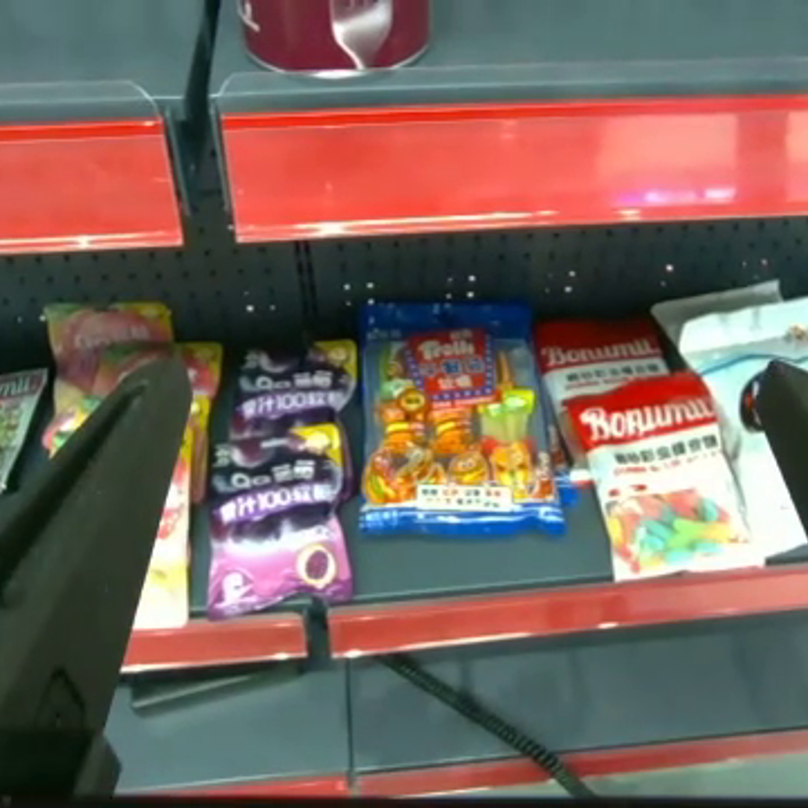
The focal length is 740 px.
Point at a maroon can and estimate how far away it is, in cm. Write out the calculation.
Pixel: (306, 34)
Edges: (245, 35), (427, 35)
Apparent size = 427 - 245 = 182 px
Physical size: about 6.0 cm
Depth = focal length * physical size / apparent size = 740 * 6.0 / 182 = 24.4 cm
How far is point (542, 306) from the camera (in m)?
0.732
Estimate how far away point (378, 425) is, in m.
0.623
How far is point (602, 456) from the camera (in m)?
0.614
